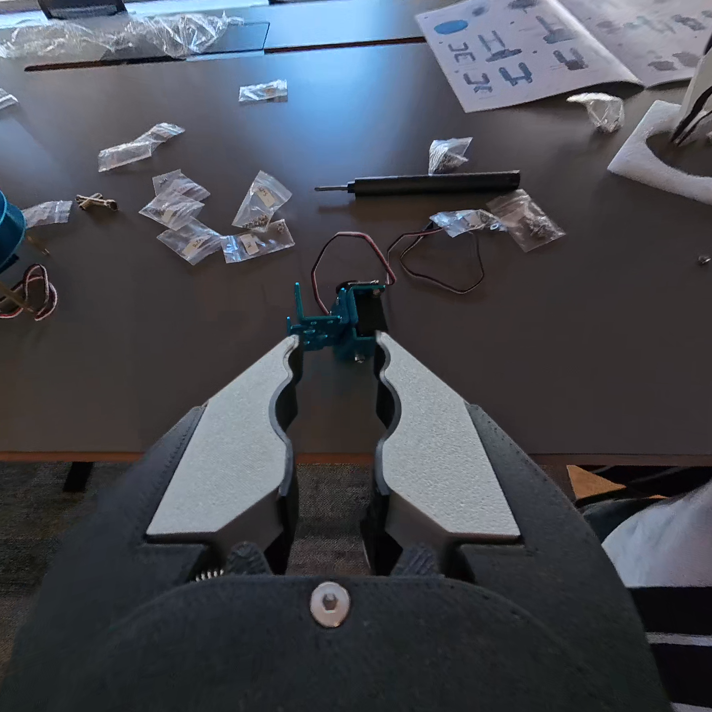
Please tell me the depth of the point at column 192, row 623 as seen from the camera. ~4.6 centimetres.
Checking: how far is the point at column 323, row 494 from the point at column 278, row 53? ~110.6 centimetres.
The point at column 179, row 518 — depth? ~6.3 centimetres.
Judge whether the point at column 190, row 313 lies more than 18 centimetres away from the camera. Yes.
